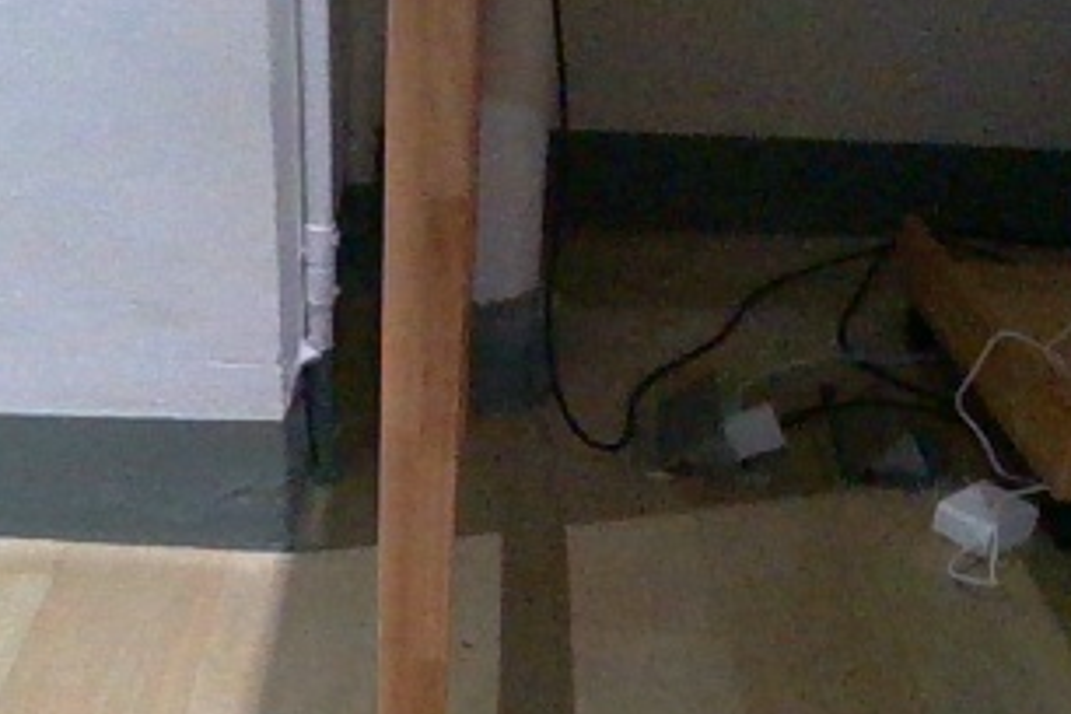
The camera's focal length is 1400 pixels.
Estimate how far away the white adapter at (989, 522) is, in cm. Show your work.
Physical span ≈ 6.8 cm
Endpoints: (940, 500), (1023, 538)
Span in the image = √((1023 - 940)² + (538 - 500)²) = 91 px
Depth = focal length · physical span / span in the image = 1400 · 6.8 / 91 = 104.6 cm
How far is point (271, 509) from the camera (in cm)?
103.6
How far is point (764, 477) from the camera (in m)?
1.173
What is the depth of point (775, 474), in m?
1.179
